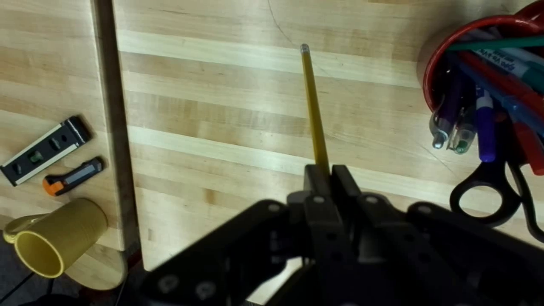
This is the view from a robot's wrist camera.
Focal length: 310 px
Of the spot at (103,69) and the cutter at (74,174), which has the smaller depth?
=> spot at (103,69)
What is the depth value of the spot at (362,85)? (Unit: centimeters) Roughly is fine.
=> 35
Please report the distance between the lens and the level at (44,151). (Unit: centimeters) Roughly is fine.
=> 51
Which is at a greater distance from the camera, the spot at (59,139) or the spot at (245,72)?
=> spot at (59,139)
